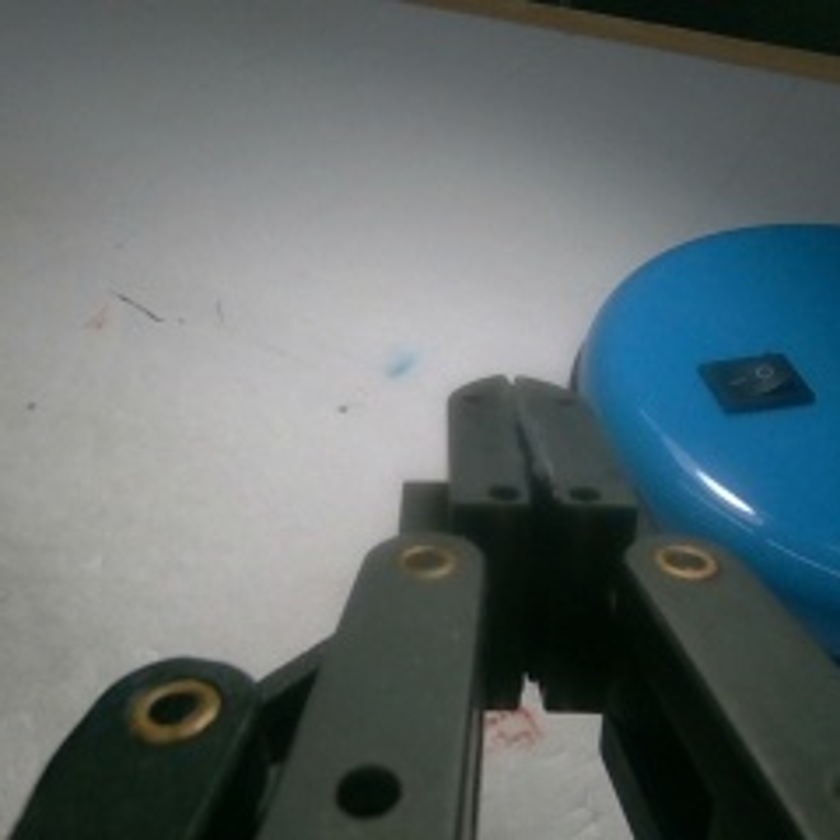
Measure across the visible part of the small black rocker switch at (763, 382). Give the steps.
True size ≈ 2.0 cm
Endpoints: (710, 390), (800, 377)
Apparent size = sqrt((800 - 710)^2 + (390 - 377)^2) = 91 px
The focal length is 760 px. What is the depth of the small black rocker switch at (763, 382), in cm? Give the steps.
Distance from the camera = focal length * true size / apparent size = 760 * 2.0 / 91 = 16.7 cm
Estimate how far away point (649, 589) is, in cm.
6.8
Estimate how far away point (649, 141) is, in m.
0.315
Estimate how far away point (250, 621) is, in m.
0.158
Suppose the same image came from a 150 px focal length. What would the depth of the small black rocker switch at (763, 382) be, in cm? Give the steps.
Distance from the camera = focal length * true size / apparent size = 150 * 2.0 / 91 = 3.3 cm
